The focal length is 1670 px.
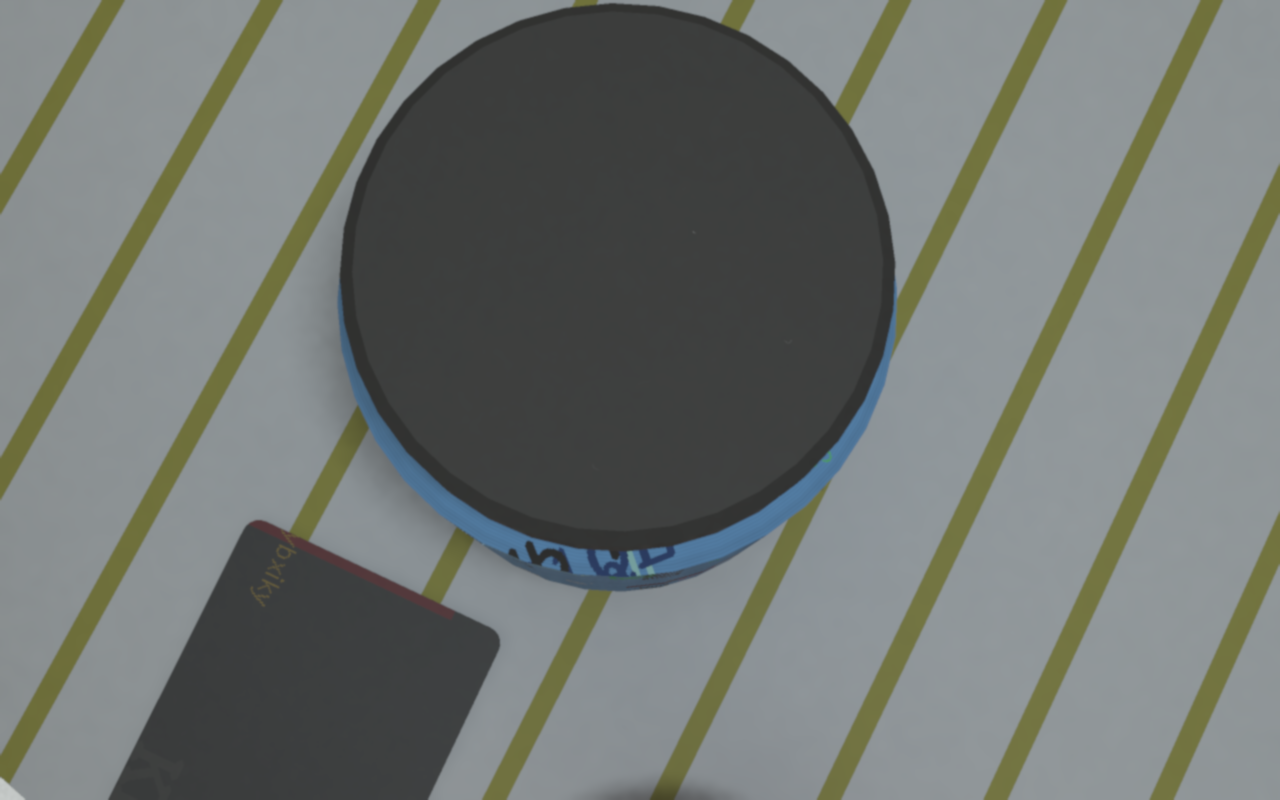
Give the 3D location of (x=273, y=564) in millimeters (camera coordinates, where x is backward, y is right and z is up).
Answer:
(-318, -70, -31)

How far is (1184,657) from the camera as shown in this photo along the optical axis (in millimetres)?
319

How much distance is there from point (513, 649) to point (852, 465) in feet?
0.24

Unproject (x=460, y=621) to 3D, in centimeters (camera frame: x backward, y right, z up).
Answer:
(-31.7, -3.4, -4.2)

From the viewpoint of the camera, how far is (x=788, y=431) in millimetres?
220

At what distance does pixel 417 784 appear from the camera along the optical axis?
0.31 metres

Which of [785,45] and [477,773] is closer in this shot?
[477,773]

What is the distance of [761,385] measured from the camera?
0.725 ft

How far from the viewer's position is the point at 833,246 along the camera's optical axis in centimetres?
22.4

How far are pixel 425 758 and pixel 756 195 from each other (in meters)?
0.14

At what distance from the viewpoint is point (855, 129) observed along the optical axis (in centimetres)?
33.3

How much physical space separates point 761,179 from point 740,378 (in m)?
0.03

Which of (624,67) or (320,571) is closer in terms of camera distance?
(624,67)

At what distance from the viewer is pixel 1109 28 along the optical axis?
0.34 meters

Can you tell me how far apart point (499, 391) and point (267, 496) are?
115 mm

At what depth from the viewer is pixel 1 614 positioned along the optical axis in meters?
0.32
